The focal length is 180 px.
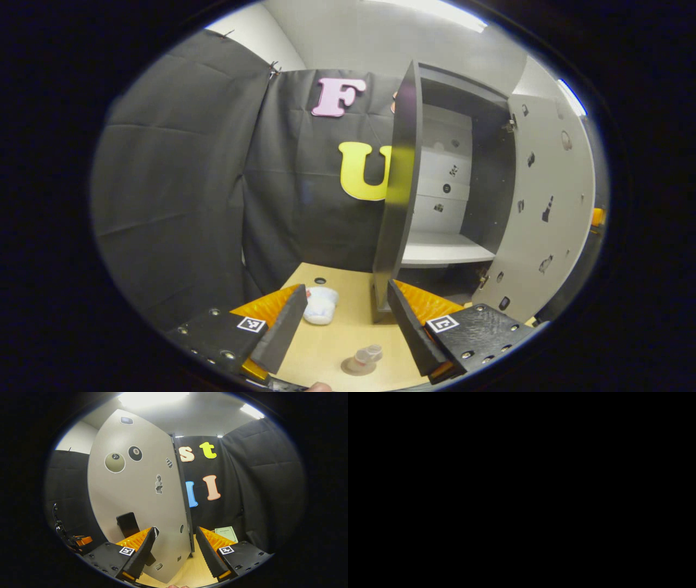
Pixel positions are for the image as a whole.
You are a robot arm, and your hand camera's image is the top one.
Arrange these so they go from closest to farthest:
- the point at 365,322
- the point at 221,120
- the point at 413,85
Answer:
the point at 413,85 → the point at 365,322 → the point at 221,120

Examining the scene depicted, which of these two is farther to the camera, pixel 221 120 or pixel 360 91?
pixel 360 91

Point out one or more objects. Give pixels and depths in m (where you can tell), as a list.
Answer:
- coaster (353, 368)
- tabletop (337, 347)
- cabinet (451, 179): 0.658 m

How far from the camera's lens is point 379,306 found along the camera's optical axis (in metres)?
0.44

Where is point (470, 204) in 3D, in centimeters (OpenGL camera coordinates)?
(54.4, -2.7, -62.3)

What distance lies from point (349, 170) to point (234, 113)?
0.74m

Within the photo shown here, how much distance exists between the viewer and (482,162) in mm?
548

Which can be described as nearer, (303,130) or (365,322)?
(365,322)

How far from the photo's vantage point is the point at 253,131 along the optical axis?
0.84 m

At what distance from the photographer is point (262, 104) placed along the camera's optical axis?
2.753 feet

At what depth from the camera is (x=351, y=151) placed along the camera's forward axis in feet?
2.81

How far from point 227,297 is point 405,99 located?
133.4 centimetres

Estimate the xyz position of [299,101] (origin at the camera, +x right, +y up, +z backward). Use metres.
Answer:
(-0.287, 0.661, -0.859)

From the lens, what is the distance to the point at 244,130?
2.530 feet

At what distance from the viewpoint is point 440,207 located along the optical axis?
0.67m

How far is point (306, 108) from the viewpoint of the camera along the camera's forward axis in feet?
2.85

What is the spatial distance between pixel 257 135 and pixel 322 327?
1.10 metres

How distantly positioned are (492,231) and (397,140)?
1.673 feet
